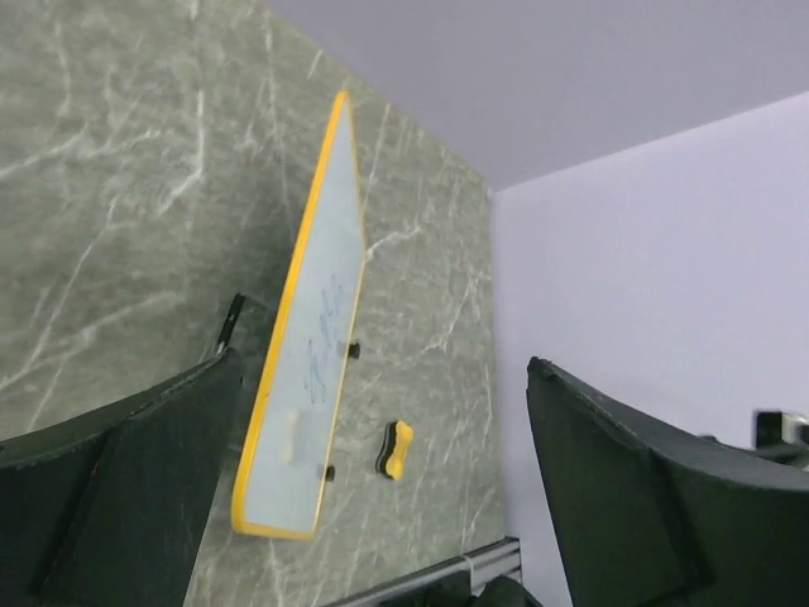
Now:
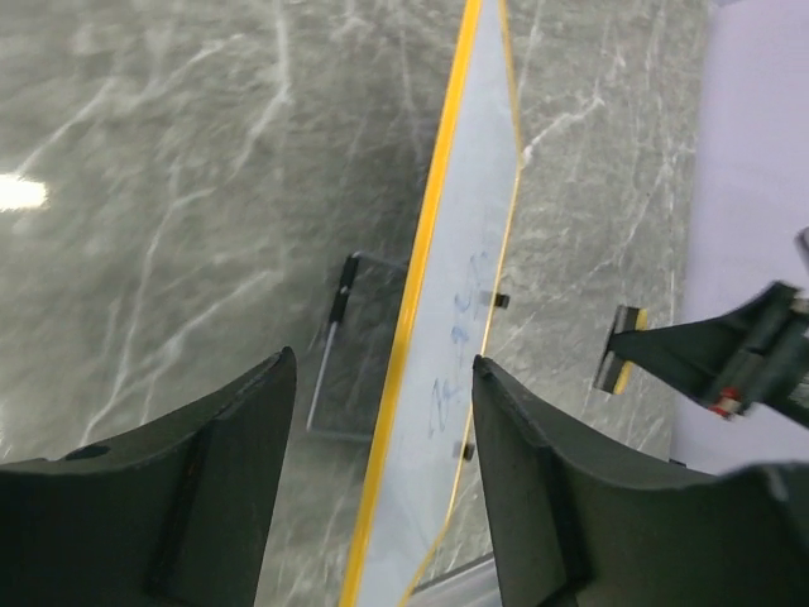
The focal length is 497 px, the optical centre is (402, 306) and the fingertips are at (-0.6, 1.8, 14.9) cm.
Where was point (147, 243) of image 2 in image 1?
[82, 250]
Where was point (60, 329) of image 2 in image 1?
out of view
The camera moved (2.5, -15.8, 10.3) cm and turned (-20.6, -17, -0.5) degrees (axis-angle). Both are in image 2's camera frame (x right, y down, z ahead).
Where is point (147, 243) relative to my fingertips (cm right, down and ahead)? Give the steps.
In image 1: (82, 250)
Lens distortion: small
Without the rotation = (82, 250) rotated by (20.6, 17, 0.5) degrees = (242, 71)
Shift in y = 71 − 243 = -172 px
Pixels from centre = 71 − 306 = -235 px
Depth = (focal length × move down − pixels from centre × move ahead) / shift = (497 × (-15.8) − (-235) × 10.3) / (-172) = (-7852.6 − (-2420.5)) / (-172) = -5432.1 / (-172) = 31.6 cm
Right of the camera ≈ -16.4 cm
Down from the camera ≈ -4.1 cm
From the fingertips = (right, down, depth) − fingertips = (-16.4, -4.1, 31.6) − (-0.6, 1.8, 14.9) = (-15.8, -5.9, 16.7) cm
If I closed now, would that point be between the fingertips? no
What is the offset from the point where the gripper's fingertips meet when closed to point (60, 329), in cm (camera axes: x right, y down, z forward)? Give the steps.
In image 1: out of view, so can't triangulate
Depth by eye ≈ 29.3 cm
Right of the camera ≈ -20.5 cm
Down from the camera ≈ 1.4 cm
From the fingertips = (right, down, depth) − fingertips = (-20.5, 1.4, 29.3) − (-0.6, 1.8, 14.9) = (-19.9, -0.4, 14.4) cm
If I closed now, would that point be between the fingertips? no
